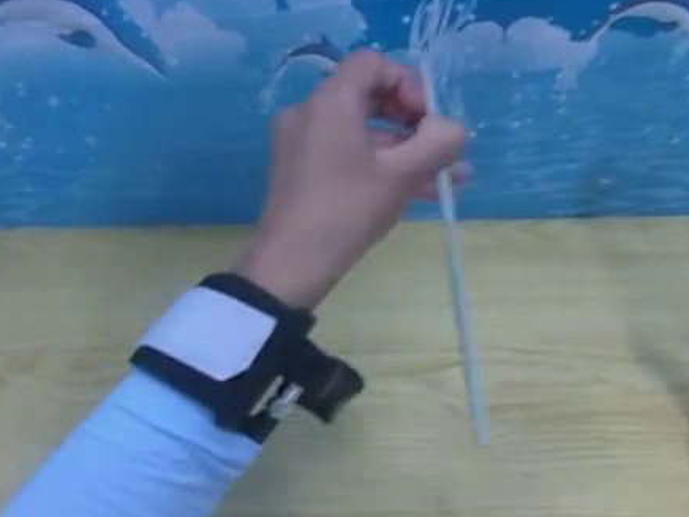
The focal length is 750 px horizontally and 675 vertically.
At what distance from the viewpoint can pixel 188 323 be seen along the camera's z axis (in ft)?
0.92

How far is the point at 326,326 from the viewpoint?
1.957ft

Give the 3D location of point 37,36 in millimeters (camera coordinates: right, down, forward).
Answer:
(-228, -183, 539)

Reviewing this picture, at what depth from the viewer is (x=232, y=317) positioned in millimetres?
278

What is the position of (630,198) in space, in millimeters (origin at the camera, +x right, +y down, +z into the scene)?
(241, -56, 684)

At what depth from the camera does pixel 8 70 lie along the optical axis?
565 mm

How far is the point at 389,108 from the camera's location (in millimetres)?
348

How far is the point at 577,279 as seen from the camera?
64.1cm

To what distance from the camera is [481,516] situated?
0.48 metres

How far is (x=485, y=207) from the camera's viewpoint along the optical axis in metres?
0.70

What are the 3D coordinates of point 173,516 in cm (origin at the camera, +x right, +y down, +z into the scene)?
(-6.3, 10.6, 26.9)

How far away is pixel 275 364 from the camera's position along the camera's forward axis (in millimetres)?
293
